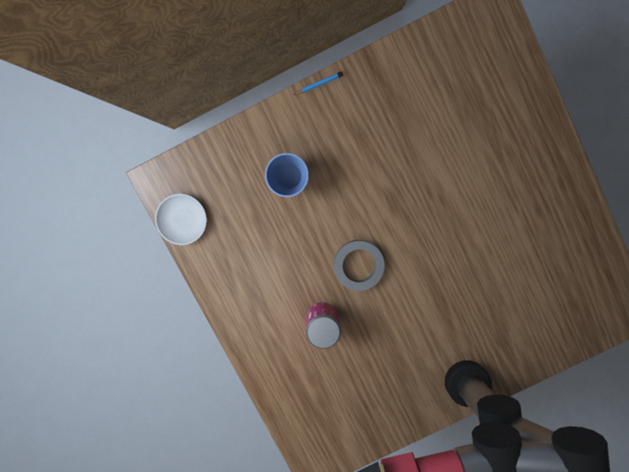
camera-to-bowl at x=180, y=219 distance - 39.8 in.
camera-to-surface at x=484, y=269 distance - 40.7 in.
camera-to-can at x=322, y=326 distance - 36.7 in.
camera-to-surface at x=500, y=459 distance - 28.5 in.
